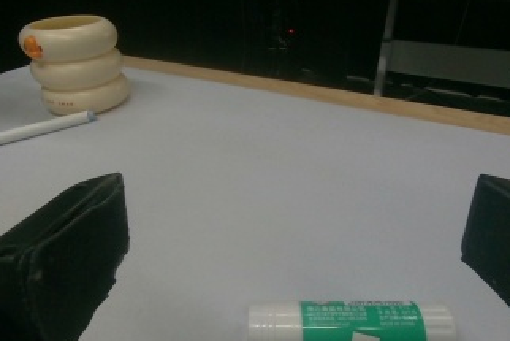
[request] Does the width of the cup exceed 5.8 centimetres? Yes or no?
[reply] yes
